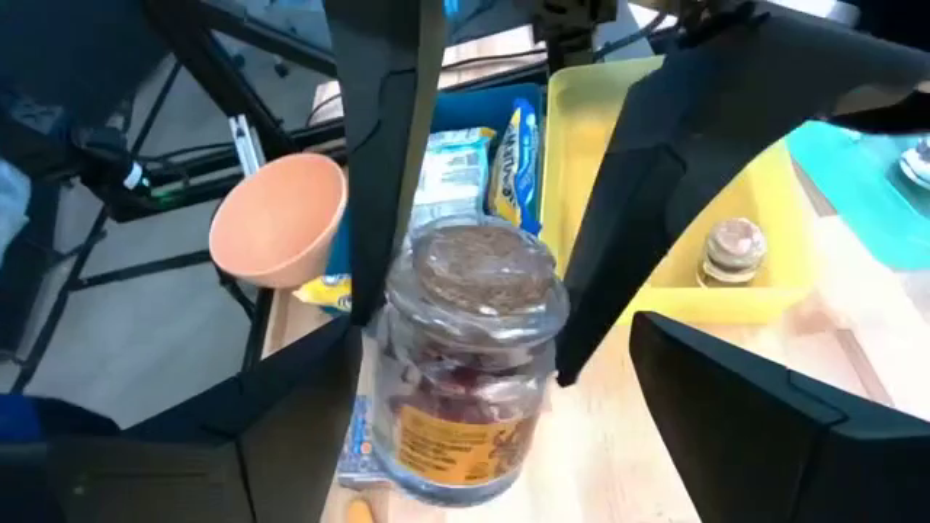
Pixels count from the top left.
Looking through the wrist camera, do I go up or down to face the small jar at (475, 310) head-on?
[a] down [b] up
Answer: [b]
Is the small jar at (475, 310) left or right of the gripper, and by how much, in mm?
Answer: left 8 millimetres
